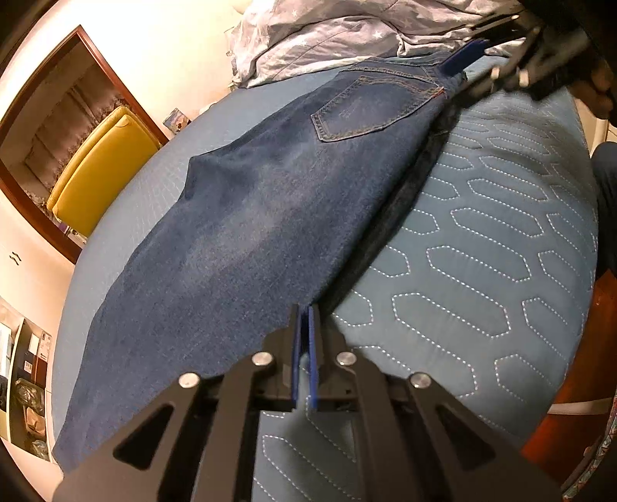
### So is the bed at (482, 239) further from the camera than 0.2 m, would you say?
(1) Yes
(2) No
(2) No

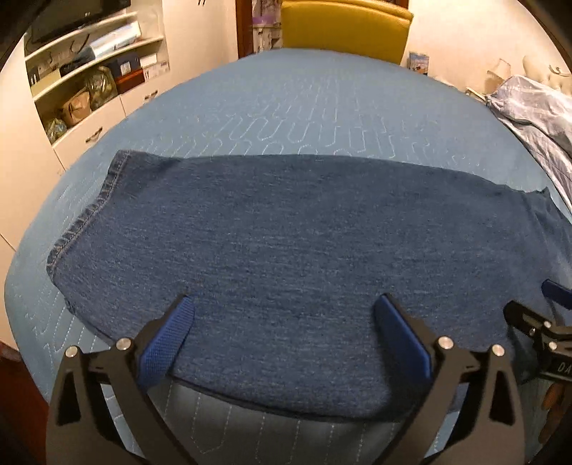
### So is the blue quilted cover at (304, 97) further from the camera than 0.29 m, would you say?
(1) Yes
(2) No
(1) Yes

